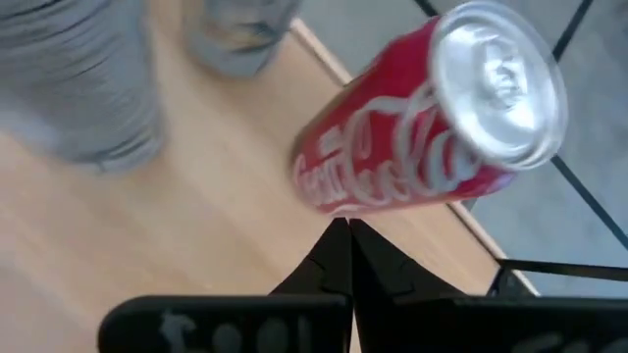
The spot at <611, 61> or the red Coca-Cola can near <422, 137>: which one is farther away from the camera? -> the spot at <611, 61>
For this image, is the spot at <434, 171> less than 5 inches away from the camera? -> yes
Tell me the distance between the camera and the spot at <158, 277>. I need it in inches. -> 6.2 inches
